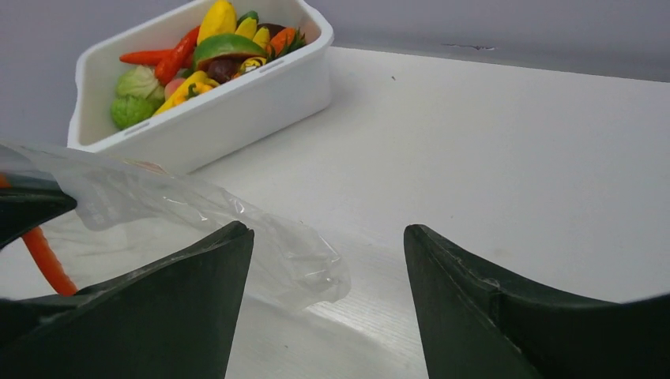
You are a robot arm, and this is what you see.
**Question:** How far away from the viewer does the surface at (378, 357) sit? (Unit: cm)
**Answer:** 38.9cm.

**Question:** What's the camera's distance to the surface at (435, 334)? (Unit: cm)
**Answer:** 10.7cm.

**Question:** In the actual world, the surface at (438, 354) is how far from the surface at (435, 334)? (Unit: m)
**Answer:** 0.006m.

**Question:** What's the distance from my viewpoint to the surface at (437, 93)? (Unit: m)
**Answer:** 0.585m.

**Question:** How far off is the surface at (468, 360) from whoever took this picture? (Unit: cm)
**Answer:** 8.0cm.

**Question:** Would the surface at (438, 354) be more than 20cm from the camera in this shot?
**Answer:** No.

